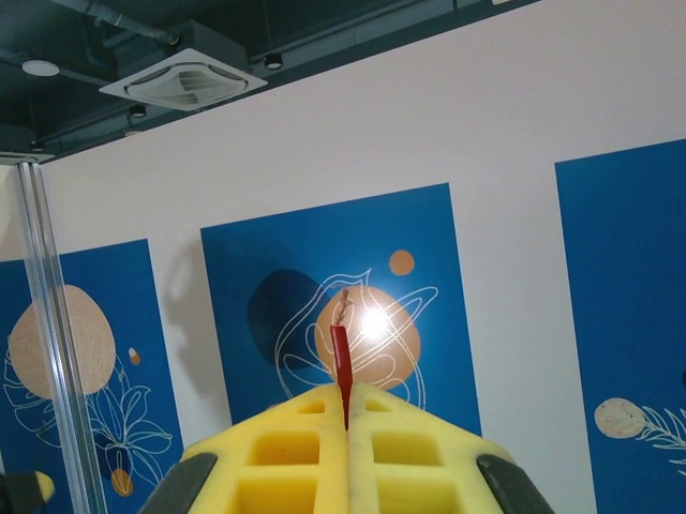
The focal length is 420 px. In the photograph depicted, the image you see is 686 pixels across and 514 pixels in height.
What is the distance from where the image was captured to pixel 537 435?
0.528 metres

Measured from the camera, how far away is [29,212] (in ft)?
2.708

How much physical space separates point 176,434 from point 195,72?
118.40 inches

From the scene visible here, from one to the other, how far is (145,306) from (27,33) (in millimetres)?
3252

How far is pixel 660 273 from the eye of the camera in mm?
459

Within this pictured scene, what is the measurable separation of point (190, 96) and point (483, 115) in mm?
3453

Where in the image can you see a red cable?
(341, 359)

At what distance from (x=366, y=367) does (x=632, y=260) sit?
1.186 feet

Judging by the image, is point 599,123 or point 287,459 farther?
point 599,123

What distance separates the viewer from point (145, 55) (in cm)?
299.9

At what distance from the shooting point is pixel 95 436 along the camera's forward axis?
874 millimetres

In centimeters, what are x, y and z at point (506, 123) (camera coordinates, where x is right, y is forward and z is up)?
(20.0, 50.7, 16.1)

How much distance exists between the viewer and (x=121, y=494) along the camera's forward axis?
0.864 metres

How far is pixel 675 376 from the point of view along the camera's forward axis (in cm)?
46.3

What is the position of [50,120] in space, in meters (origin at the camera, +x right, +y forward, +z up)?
(-2.607, 3.749, 1.230)

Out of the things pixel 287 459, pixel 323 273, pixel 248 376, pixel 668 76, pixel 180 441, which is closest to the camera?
pixel 287 459

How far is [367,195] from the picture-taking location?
586mm

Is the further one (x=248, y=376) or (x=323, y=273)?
(x=248, y=376)
